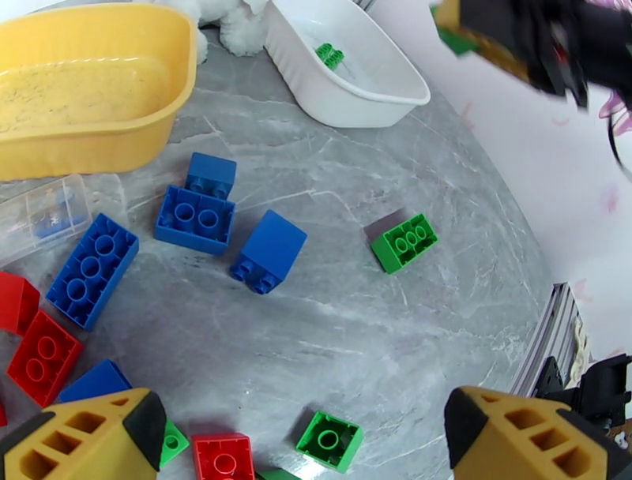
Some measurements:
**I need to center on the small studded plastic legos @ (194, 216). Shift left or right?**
Left, no doubt.

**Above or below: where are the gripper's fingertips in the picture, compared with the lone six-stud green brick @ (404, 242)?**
In the picture, the gripper's fingertips are below the lone six-stud green brick @ (404, 242).

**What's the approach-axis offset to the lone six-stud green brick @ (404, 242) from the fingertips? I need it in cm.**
About 18.7 centimeters, forward only.

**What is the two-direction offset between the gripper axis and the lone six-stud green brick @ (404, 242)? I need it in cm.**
It's 8.1 centimeters to the right and 3.8 centimeters down in the gripper's frame.

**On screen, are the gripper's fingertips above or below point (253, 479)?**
In the photo, the gripper's fingertips are above point (253, 479).

